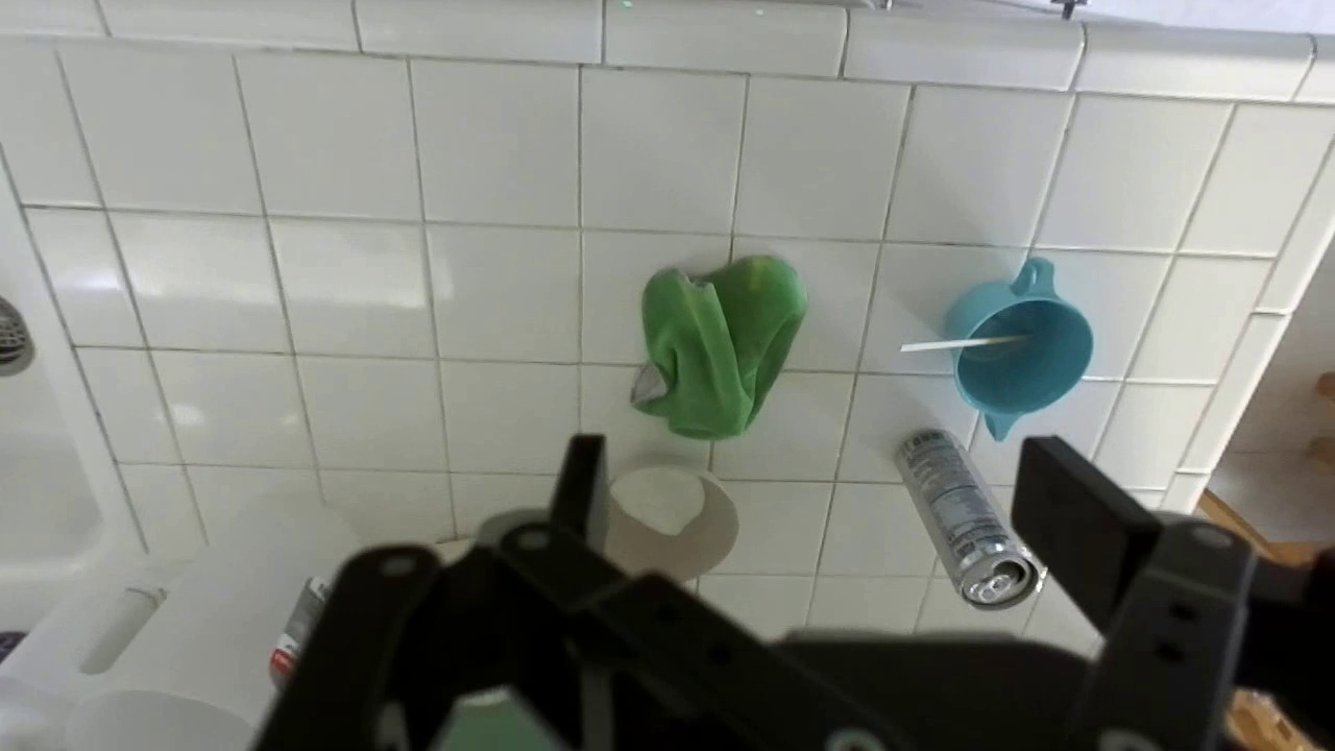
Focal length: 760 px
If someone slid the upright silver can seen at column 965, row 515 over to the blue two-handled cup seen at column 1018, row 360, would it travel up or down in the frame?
Up
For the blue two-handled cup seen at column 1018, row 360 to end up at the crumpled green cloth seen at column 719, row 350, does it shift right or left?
Left
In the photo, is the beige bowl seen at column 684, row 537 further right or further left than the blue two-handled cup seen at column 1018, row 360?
Left
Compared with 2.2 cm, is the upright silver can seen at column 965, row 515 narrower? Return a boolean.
False
